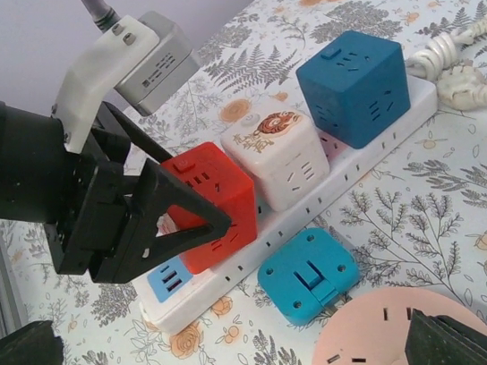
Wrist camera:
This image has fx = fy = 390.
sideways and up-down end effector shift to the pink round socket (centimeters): right: 7.2, then down: 9.8
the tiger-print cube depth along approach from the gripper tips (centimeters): 18.4
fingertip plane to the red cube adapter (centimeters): 17.4
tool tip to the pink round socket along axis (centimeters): 8.3
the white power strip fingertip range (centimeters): 23.6
